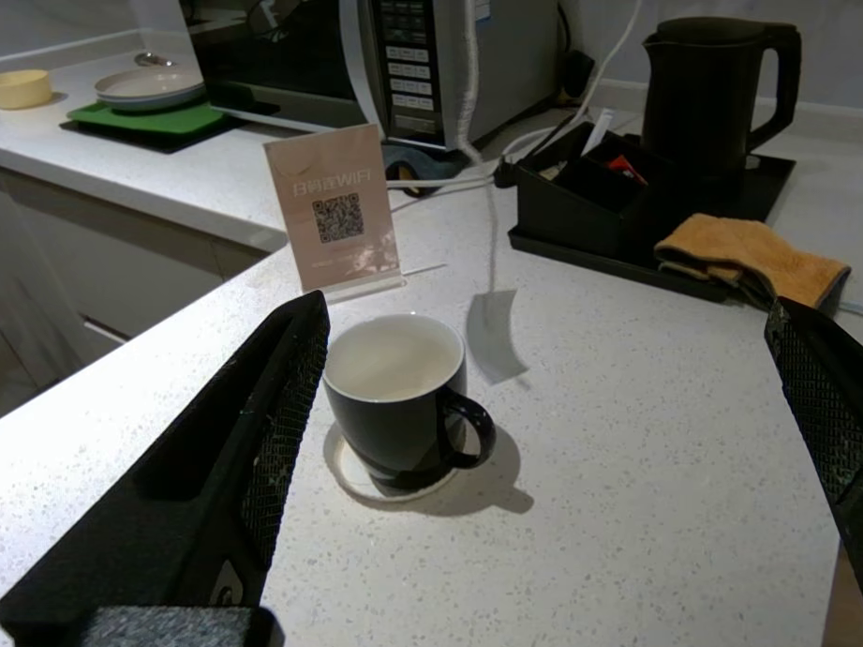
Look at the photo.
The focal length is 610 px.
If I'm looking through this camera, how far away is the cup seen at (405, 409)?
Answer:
363mm
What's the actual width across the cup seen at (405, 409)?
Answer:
83mm
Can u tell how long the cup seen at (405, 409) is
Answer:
118mm
